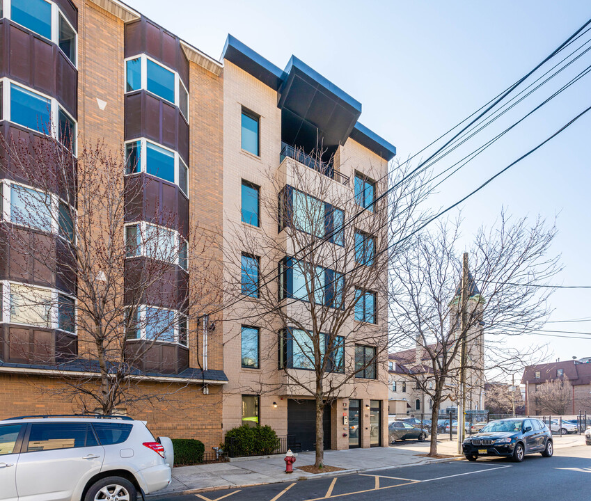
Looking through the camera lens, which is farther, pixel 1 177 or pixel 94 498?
pixel 1 177

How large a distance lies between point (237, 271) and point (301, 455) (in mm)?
7556

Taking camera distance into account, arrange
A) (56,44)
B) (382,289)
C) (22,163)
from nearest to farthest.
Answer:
(22,163) < (56,44) < (382,289)

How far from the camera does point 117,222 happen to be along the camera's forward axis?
12.0m

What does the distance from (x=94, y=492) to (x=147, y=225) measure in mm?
7470

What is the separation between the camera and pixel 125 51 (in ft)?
58.4

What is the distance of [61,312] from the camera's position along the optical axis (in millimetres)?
13625

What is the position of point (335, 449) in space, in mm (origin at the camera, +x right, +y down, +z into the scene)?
(1719, 8641, 21469)

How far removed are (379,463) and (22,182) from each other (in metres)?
14.4

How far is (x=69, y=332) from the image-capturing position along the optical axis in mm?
14148

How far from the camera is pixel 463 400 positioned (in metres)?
19.8

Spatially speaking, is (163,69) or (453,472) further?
(163,69)

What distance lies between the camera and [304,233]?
1652 cm

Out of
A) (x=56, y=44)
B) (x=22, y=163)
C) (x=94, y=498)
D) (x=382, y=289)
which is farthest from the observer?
(x=382, y=289)

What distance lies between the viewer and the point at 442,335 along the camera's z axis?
64.3 feet

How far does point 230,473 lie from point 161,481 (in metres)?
5.84

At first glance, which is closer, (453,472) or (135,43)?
(453,472)

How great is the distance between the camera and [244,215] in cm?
2069

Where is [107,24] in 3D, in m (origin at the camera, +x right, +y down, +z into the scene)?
(-6.66, -8.00, 17.55)

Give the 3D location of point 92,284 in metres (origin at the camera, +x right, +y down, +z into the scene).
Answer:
(-4.60, 0.76, 11.22)

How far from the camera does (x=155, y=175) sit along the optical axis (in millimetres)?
16969

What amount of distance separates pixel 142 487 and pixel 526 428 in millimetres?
14661

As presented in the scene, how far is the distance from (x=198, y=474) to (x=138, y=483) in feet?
18.7
